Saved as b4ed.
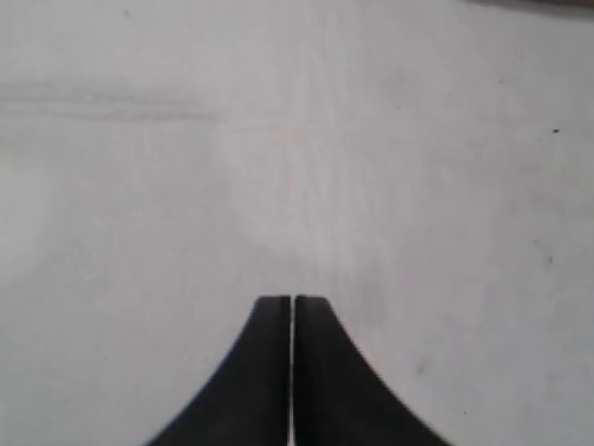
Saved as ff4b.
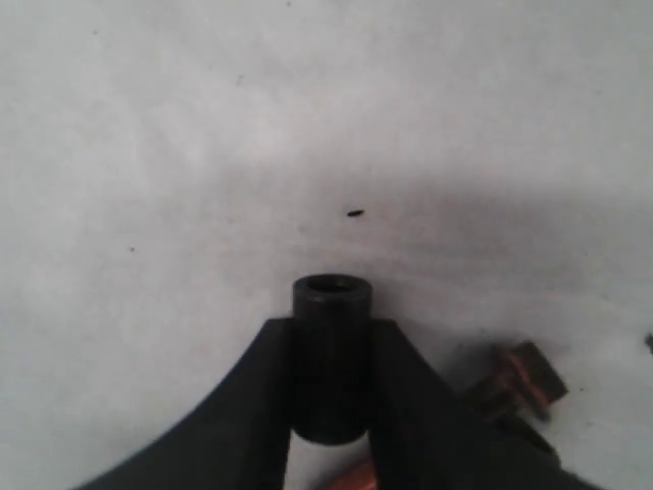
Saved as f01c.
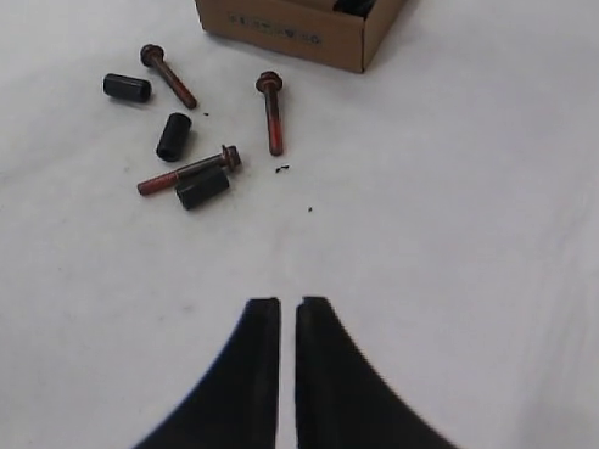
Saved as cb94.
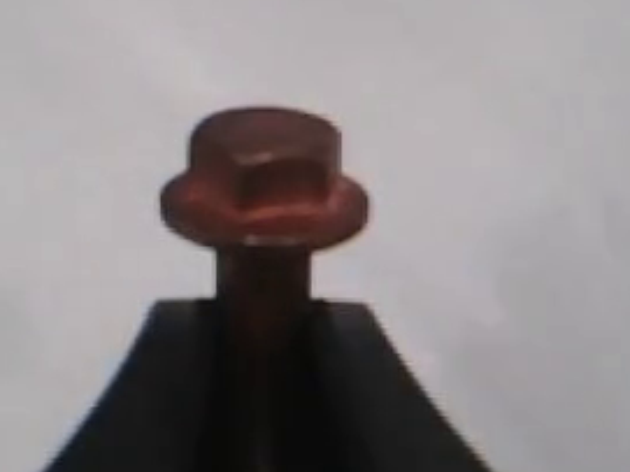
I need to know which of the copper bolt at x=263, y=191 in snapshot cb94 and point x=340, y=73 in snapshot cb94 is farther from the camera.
Point x=340, y=73 in snapshot cb94 sits farther back.
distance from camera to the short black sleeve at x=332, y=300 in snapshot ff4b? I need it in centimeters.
I'd estimate 9.9 centimetres.
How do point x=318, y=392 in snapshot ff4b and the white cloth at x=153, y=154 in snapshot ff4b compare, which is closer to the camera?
Looks like point x=318, y=392 in snapshot ff4b.
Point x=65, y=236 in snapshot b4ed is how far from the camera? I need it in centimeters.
I'd say 23.1 centimetres.
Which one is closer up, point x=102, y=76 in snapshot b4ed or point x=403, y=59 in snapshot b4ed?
Looks like point x=102, y=76 in snapshot b4ed.
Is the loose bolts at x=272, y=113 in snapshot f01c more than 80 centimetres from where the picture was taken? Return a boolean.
false
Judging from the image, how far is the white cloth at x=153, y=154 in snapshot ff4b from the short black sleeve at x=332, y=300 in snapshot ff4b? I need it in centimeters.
Around 5.8 centimetres, point to point.
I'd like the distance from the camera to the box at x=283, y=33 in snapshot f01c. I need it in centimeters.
It's roughly 45.5 centimetres from the lens.
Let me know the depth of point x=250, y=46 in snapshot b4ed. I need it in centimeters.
I'd estimate 29.0 centimetres.
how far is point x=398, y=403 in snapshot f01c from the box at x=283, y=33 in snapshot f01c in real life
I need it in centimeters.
Looks like 41.0 centimetres.
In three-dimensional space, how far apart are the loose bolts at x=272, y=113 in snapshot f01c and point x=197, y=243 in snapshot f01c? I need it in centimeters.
Around 11.2 centimetres, point to point.
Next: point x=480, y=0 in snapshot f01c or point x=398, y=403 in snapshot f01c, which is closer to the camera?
Point x=398, y=403 in snapshot f01c, I think.
